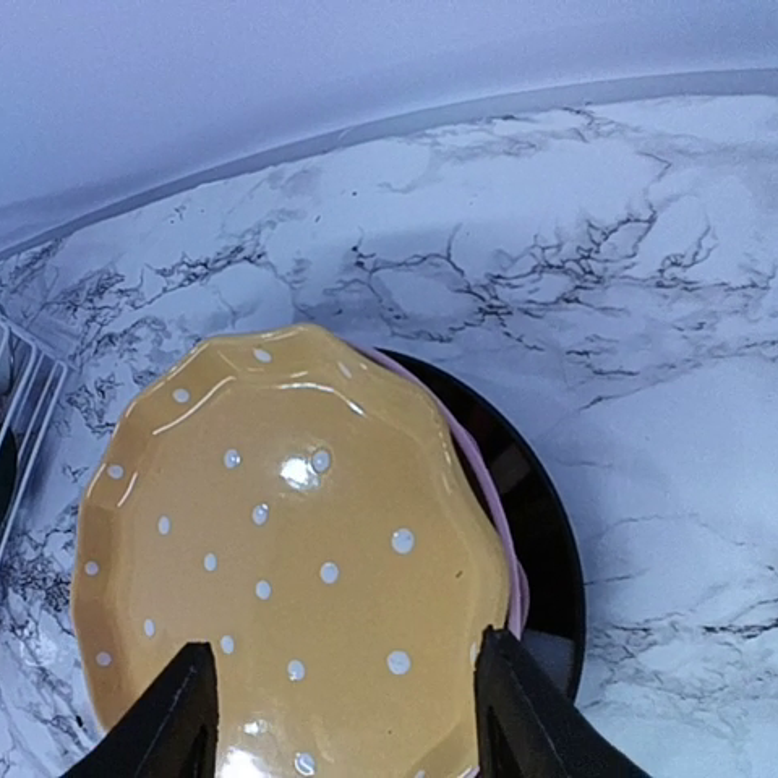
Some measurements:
[INFO] the black plate @ column 543, row 535 L-R distance from jaws: right: 6.5 cm
[INFO] the black plate @ column 543, row 535 z distance from camera: 16.5 cm
